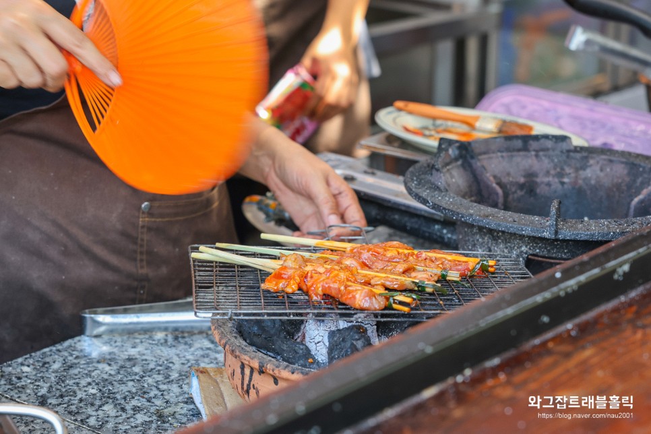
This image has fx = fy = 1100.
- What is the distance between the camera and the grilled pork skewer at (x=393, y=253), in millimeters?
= 1047
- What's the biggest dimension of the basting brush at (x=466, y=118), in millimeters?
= 186
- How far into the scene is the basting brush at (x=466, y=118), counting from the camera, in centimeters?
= 145.1
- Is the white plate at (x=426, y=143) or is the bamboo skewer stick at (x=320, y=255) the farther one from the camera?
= white plate
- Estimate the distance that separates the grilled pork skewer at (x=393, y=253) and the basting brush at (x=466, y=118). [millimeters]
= 452
